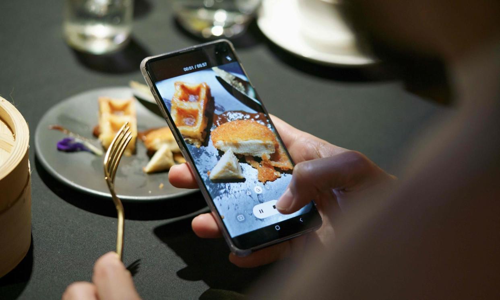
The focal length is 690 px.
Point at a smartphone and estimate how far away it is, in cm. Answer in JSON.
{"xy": [228, 143], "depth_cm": 53.9}
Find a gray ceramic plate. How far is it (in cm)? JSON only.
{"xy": [90, 163], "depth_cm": 58.2}
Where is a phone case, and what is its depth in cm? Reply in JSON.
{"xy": [190, 161], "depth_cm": 52.1}
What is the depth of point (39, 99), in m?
0.661
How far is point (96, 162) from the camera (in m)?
0.586
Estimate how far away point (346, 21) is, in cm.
76.4
